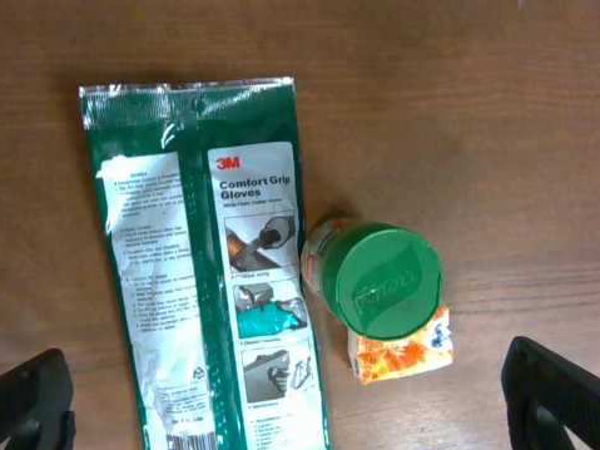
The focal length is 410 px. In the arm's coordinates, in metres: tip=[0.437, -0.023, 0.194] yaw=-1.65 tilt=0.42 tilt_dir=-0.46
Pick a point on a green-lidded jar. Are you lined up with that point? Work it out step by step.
Green-lidded jar: pixel (372, 271)
Where the gripper would land: (231, 257)
Error right in the picture ≈ 0.074 m
Error up in the picture ≈ 0.001 m
Picture right, in the arm's axes = (cos(yaw), sin(yaw)) = (cos(-1.65), sin(-1.65)) = (-0.079, -0.997)
Picture up, in the arm's axes = (-sin(yaw), cos(yaw)) = (0.997, -0.079)
Move = error right · picture right + error up · picture up = 0.074 · (-0.079, -0.997) + 0.001 · (0.997, -0.079) = (-0.005, -0.074) m
New position = tip + move = (0.437, -0.023) + (-0.005, -0.074) = (0.432, -0.097) m
Distance to move = √((-0.005)² + (-0.074)²) = 0.074 m
Lined up (within 0.02 m)? 0.074 ≥ 0.02, so no
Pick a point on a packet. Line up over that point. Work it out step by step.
Packet: pixel (194, 143)
Where the gripper would land: (231, 257)
Error right in the picture ≈ -0.025 m
Error up in the picture ≈ 0.077 m
Picture right, in the arm's axes = (cos(yaw), sin(yaw)) = (cos(-1.65), sin(-1.65)) = (-0.079, -0.997)
Picture up, in the arm's axes = (-sin(yaw), cos(yaw)) = (0.997, -0.079)
Move = error right · picture right + error up · picture up = -0.025 · (-0.079, -0.997) + 0.077 · (0.997, -0.079) = (0.079, 0.019) m
New position = tip + move = (0.437, -0.023) + (0.079, 0.019) = (0.516, -0.004) m
Distance to move = √(0.079² + 0.019²) = 0.081 m
Lined up already (within 0.02 m)? 0.081 ≥ 0.02, so no
